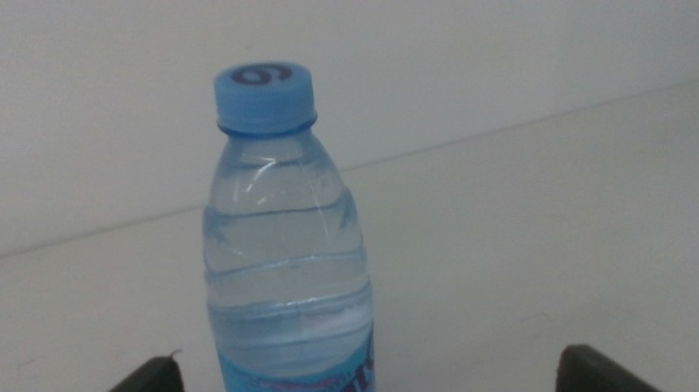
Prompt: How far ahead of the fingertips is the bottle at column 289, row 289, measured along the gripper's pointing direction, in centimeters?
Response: 8.9

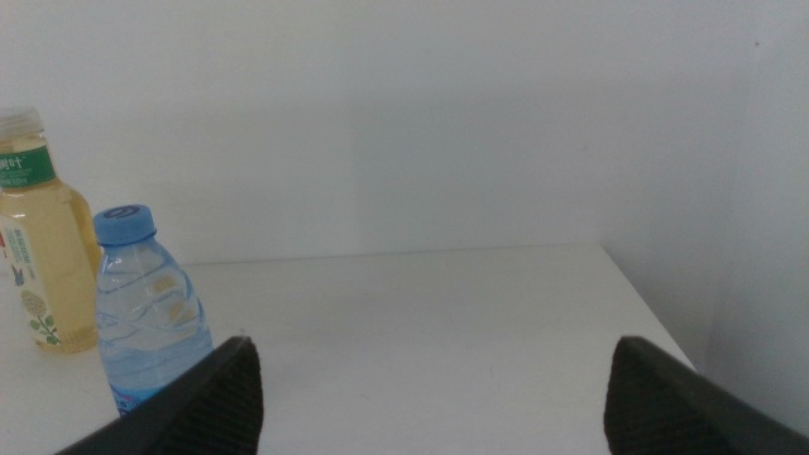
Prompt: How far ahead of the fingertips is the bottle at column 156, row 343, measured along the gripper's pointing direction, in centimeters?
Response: 19.5

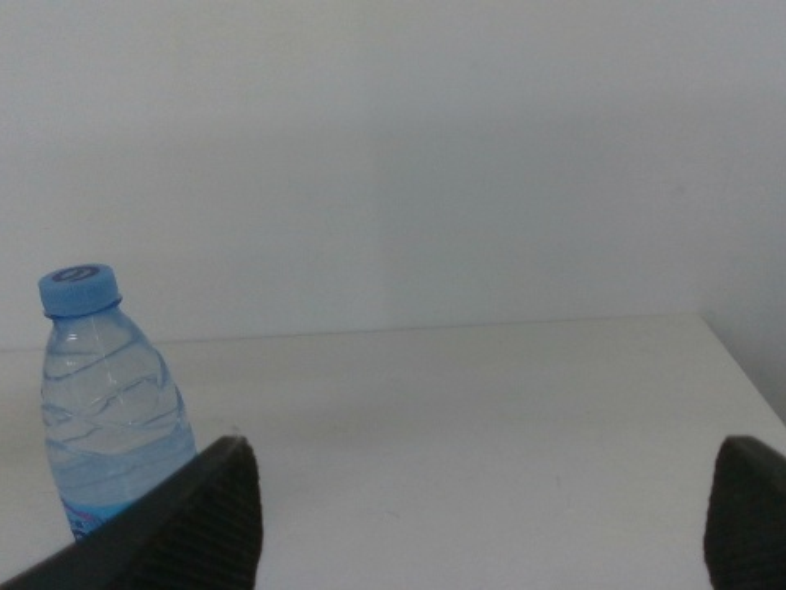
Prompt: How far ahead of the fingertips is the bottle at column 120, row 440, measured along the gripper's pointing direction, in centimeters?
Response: 19.4

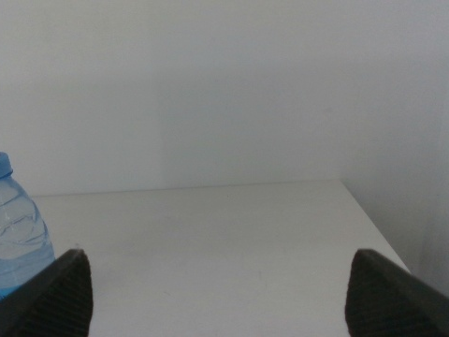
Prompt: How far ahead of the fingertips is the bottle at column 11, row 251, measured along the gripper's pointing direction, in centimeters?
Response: 19.7

